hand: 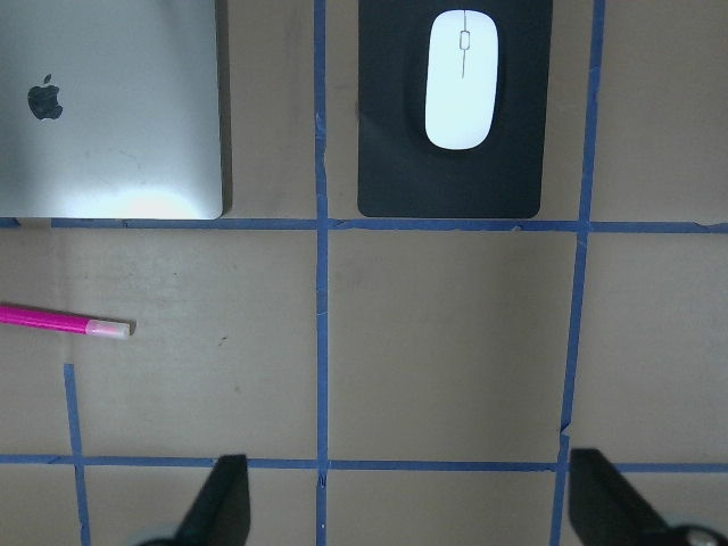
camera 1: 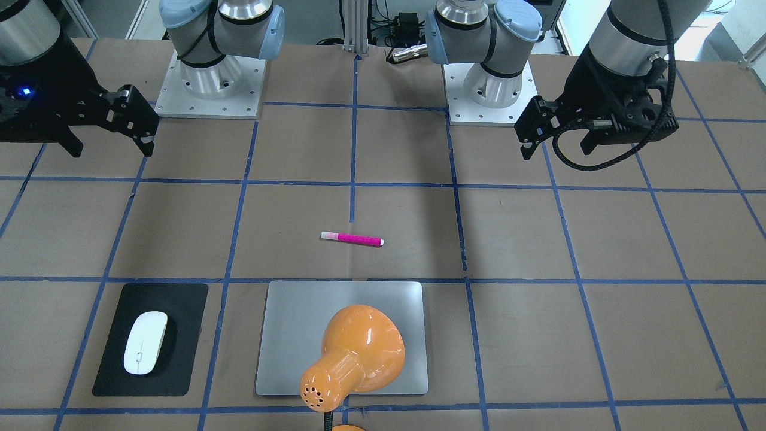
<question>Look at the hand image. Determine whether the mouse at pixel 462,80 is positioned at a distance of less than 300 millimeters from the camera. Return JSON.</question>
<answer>{"estimate": false}</answer>
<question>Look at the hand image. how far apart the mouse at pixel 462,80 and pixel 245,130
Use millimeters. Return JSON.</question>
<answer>{"estimate_mm": 193}</answer>
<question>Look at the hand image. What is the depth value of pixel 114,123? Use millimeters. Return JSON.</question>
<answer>{"estimate_mm": 463}</answer>
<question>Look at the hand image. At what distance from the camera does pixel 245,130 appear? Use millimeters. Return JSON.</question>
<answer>{"estimate_mm": 470}</answer>
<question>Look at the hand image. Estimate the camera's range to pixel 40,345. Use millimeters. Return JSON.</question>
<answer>{"estimate_mm": 509}</answer>
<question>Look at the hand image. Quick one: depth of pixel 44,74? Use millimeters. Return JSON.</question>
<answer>{"estimate_mm": 456}</answer>
